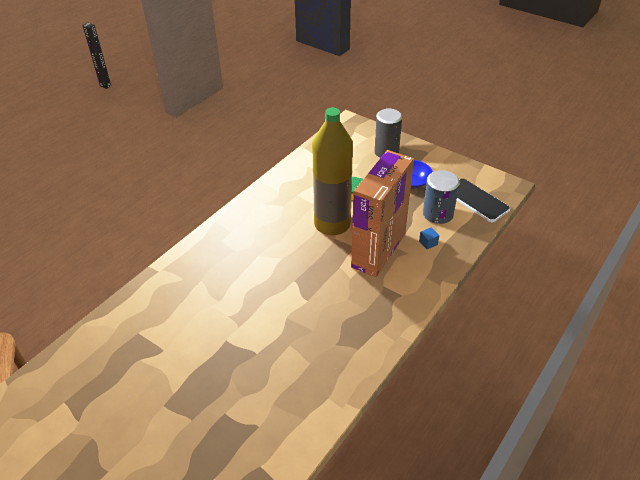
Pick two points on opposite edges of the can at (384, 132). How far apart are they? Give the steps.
Real size ≈ 6.2 cm
Edges: (376, 132), (400, 134)
Size in the image = √((400 − 376)² + (134 − 132)²) = 24 px
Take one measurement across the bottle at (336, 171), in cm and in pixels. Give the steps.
Real size ≈ 8.2 cm
Edges: (313, 171), (351, 171)
Size in the image = 351 − 313 = 38 px
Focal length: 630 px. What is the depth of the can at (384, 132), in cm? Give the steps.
Depth = focal length × real size / size in the image = 630 × 6.2 / 24 = 162.8 cm
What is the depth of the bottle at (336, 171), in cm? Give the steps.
Depth = focal length × real size / size in the image = 630 × 8.2 / 38 = 135.9 cm
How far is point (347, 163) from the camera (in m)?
1.35
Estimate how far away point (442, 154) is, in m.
1.70
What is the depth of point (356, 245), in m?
1.35
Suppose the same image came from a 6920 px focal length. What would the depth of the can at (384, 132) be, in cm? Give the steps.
Depth = focal length × real size / size in the image = 6920 × 6.2 / 24 = 1787.7 cm
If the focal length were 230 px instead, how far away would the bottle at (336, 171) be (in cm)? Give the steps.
Depth = focal length × real size / size in the image = 230 × 8.2 / 38 = 49.6 cm
